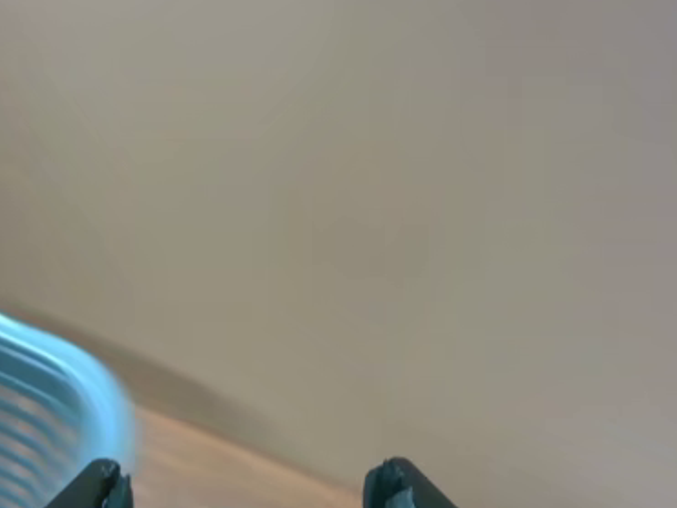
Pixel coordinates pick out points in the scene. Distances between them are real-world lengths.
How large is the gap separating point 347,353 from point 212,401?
172 mm

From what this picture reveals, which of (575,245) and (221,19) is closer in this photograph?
(221,19)

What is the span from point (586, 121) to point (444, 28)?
11.3 centimetres

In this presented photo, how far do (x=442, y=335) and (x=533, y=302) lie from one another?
7.9 centimetres

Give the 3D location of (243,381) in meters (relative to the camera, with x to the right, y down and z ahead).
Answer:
(-0.099, 0.132, 0.602)

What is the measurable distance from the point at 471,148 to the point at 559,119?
58mm

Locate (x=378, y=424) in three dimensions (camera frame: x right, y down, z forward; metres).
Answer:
(0.039, 0.172, 0.602)

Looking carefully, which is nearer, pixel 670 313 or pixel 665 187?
pixel 665 187

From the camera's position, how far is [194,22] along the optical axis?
1.375 feet

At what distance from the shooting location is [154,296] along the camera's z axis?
560 millimetres

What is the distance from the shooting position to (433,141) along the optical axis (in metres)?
0.442

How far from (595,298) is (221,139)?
31.6 cm

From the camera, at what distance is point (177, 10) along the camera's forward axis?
16.39 inches

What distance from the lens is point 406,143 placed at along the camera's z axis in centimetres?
44.5

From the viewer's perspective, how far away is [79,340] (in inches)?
24.09

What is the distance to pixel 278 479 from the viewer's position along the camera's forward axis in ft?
2.093

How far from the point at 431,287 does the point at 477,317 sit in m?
0.046

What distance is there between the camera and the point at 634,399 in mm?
536

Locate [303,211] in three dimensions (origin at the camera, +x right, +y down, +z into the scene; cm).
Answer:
(-3.0, -3.5, 48.5)

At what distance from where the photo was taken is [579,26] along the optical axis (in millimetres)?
395

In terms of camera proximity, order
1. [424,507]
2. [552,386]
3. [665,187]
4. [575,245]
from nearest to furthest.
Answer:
[424,507] < [665,187] < [575,245] < [552,386]

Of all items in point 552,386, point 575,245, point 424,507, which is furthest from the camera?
point 552,386

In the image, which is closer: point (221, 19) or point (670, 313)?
point (221, 19)
